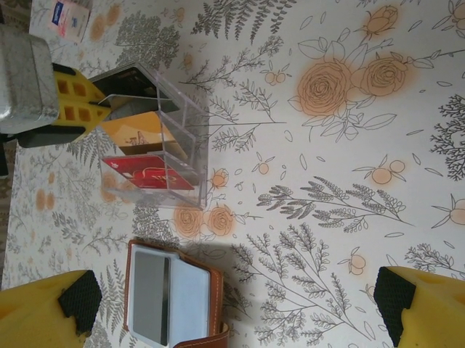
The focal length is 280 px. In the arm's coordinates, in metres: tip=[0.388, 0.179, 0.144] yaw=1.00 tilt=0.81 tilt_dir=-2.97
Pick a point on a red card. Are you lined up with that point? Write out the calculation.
Red card: at (144, 170)
Spot straight below the gripper: (344, 242)
Error right in the image ~ -0.172 m
Error up in the image ~ 0.062 m
Image right, in the arm's axes = (cos(yaw), sin(yaw)) = (cos(1.00), sin(1.00)) = (0.540, 0.841)
Image up, in the arm's axes = (-sin(yaw), cos(yaw)) = (-0.841, 0.540)
Move = error right * image right + error up * image up = -0.172 * (0.540, 0.841) + 0.062 * (-0.841, 0.540) = (-0.145, -0.111) m
Goal = tip + move = (0.388, 0.179) + (-0.145, -0.111) = (0.243, 0.068) m
Distance to move = sqrt((-0.145)**2 + (-0.111)**2) = 0.183 m
Lined up (within 0.02 m)? 0.183 >= 0.02, so no
